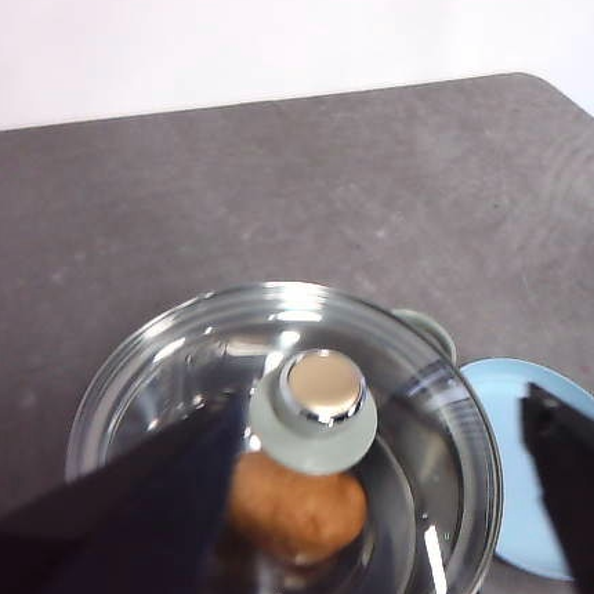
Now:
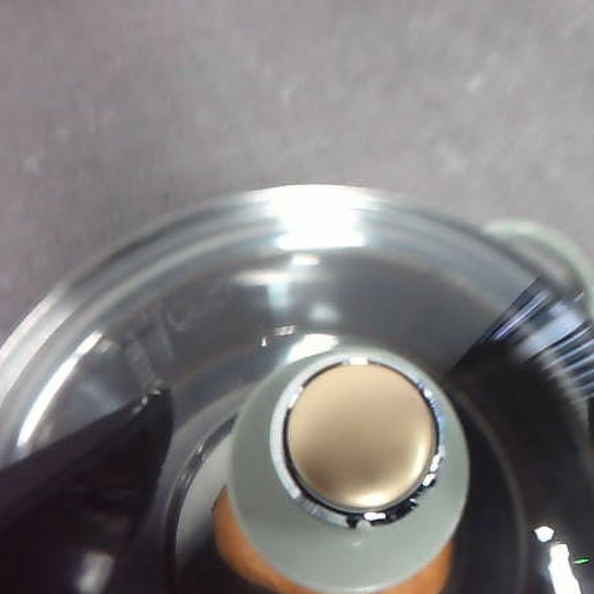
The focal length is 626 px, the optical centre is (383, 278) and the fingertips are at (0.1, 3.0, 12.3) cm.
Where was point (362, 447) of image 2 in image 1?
[326, 387]
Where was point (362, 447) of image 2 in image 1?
[326, 387]
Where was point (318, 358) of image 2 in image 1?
[301, 353]
